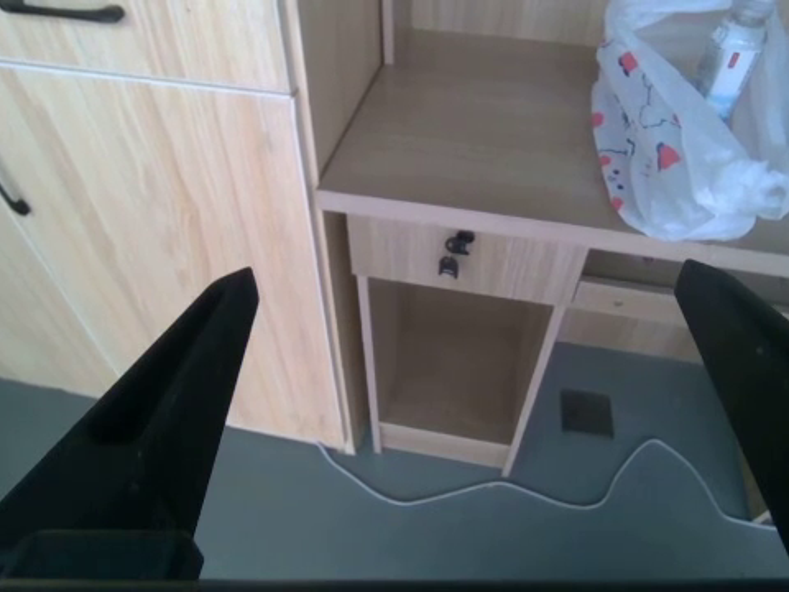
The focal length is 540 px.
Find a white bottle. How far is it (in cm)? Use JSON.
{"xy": [737, 40], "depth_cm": 52.3}
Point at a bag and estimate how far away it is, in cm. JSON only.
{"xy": [701, 175], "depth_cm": 45.6}
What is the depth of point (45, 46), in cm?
50.2
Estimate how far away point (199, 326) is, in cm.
10.7
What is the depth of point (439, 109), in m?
0.68
